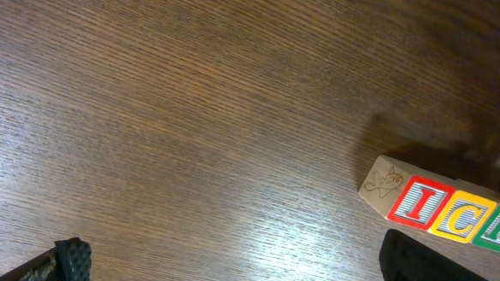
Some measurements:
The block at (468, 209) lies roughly 15.2cm from the fingertips.
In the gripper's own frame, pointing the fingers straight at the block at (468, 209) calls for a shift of 13.9cm right and 2.5cm down.
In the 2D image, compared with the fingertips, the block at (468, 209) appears higher.
